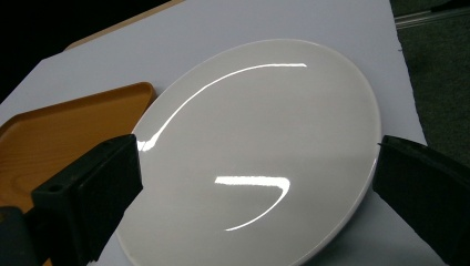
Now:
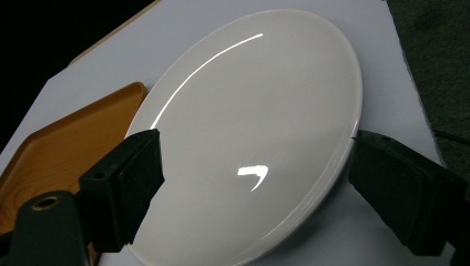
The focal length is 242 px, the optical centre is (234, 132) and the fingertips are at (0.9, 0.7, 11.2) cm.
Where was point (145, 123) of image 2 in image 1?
[152, 126]
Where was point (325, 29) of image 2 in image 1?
[345, 66]
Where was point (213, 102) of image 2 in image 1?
[225, 115]
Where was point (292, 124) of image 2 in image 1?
[305, 148]
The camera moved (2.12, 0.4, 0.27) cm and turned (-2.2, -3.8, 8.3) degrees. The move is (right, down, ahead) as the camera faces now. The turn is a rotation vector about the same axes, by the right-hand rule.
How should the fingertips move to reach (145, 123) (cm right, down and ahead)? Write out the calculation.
Same point in image 1: (152, 126)
Lens distortion: small
Without the rotation = (152, 126) rotated by (2.2, 3.8, -8.3) degrees = (169, 127)
Disparity in x = 169 - 145 = 24 px
Pixels from centre = 169 - 234 = -65 px
Depth = (focal length * move right - pixels from centre * move ahead) / disparity = (242 * 2.12 - (-65) * 0.27) / 24 = (513.04 - (-17.55)) / 24 = 530.59 / 24 = 22.1 cm
Right of the camera = (x - centre x) * depth / focal length = (145 - 234) * 22.1 / 242 = -8.1 cm
Down from the camera = (y - centre y) * depth / focal length = (123 - 132) * 22.1 / 242 = -0.8 cm
Offset = (right, down, depth) - fingertips = (-8.1, -0.8, 22.1) - (0.9, 0.7, 11.2) = (-9.0, -1.5, 10.9) cm
Would closing now pinch that exact spot? no
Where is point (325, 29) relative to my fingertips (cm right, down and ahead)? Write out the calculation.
Same point in image 1: (345, 66)
Lens distortion: small
Without the rotation = (345, 66) rotated by (2.2, 3.8, -8.3) degrees = (355, 36)
Disparity in x = 355 - 325 = 30 px
Pixels from centre = 355 - 234 = 121 px
Depth = (focal length * move right - pixels from centre * move ahead) / disparity = (242 * 2.12 - 121 * 0.27) / 30 = (513.04 - 32.67) / 30 = 480.37 / 30 = 16.0 cm
Right of the camera = (x - centre x) * depth / focal length = (325 - 234) * 16.0 / 242 = 6.0 cm
Down from the camera = (y - centre y) * depth / focal length = (29 - 132) * 16.0 / 242 = -6.8 cm
Offset = (right, down, depth) - fingertips = (6.0, -6.8, 16.0) - (0.9, 0.7, 11.2) = (5.1, -7.5, 4.8) cm
Would closing now pinch that exact spot? no
